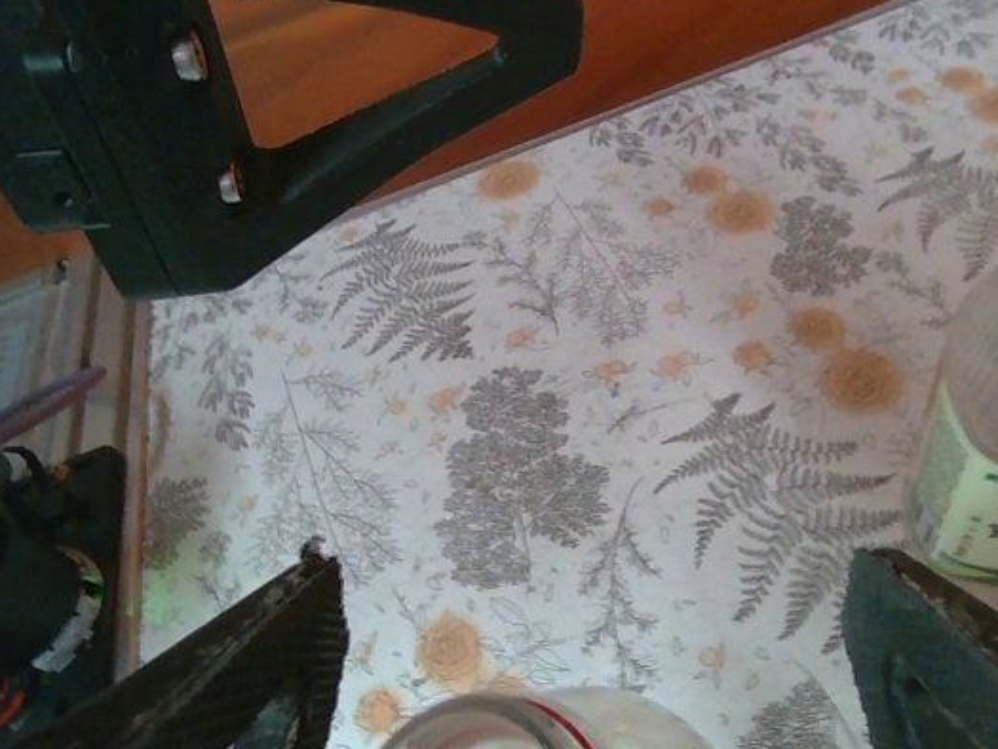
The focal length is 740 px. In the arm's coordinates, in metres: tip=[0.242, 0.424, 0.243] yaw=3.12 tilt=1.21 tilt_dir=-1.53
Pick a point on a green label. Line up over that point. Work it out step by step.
Green label: at (995, 523)
Spot straight below the gripper: below the picture
Gap right in the picture ≈ 0.109 m
Gap up in the picture ≈ 0.078 m
Picture right, in the arm's axes = (cos(yaw), sin(yaw)) = (cos(3.12), sin(3.12)) = (-1.000, 0.022)
Picture up, in the arm's axes = (-sin(yaw), cos(yaw)) = (-0.022, -1.000)
Move = gap right × picture right + gap up × picture up = 0.109 × (-1.000, 0.022) + 0.078 × (-0.022, -1.000) = (-0.111, -0.076) m
Target = tip + move = (0.242, 0.424) + (-0.111, -0.076) = (0.131, 0.348) m
Length of the move = √((-0.111)² + (-0.076)²) = 0.135 m
Lined up before the move (within 0.02 m)? 0.135 ≥ 0.02, so no
